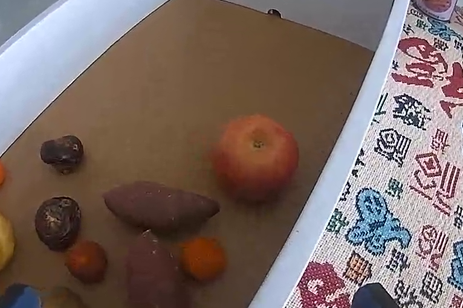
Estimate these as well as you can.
1. Does the red apple seen at x=255, y=154 fit in 10 cm of space side to side?
yes
2. I want to know how far the red apple seen at x=255, y=154 is from the sweet potato seen at x=145, y=203. [centimetres]
Around 9.2 cm.
3. From this vantage point, how far off is the sweet potato seen at x=145, y=203? [centimetres]
The depth is 28.6 cm.
